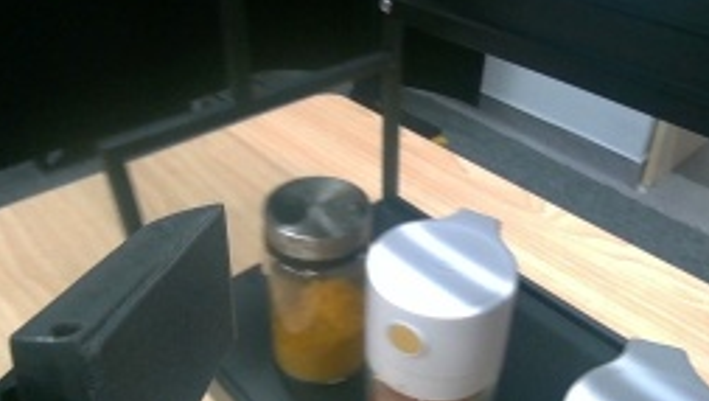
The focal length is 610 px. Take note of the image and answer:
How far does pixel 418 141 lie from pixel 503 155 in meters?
1.29

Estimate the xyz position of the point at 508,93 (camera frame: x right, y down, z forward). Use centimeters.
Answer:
(49.4, -34.1, 190.5)

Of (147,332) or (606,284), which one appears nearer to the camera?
(147,332)

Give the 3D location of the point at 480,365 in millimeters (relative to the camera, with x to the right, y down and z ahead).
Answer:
(49, 64, 232)

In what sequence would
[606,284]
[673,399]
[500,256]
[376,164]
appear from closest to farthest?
[673,399]
[500,256]
[606,284]
[376,164]

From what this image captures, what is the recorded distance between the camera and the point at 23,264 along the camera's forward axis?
18.34 inches

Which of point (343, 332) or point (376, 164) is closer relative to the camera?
point (343, 332)

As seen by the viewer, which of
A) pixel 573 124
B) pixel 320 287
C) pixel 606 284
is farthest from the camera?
pixel 573 124

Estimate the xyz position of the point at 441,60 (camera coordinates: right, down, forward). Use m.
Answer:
(0.280, -0.447, 1.922)

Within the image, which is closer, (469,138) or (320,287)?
(320,287)

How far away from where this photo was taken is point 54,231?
500mm

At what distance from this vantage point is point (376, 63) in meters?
0.41

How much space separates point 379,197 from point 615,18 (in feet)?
0.94

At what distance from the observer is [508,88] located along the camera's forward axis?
189.4cm

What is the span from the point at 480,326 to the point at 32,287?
34.8 cm

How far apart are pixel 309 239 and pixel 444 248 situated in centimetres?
8.2

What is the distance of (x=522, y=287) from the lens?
1.304 feet

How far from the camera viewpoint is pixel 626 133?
1644 mm

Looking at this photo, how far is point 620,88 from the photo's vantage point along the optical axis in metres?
0.27

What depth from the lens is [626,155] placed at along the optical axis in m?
1.67

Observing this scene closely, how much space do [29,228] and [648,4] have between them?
46.6 centimetres

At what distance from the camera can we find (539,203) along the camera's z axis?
497 millimetres

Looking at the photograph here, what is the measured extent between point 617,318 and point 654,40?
19.7cm
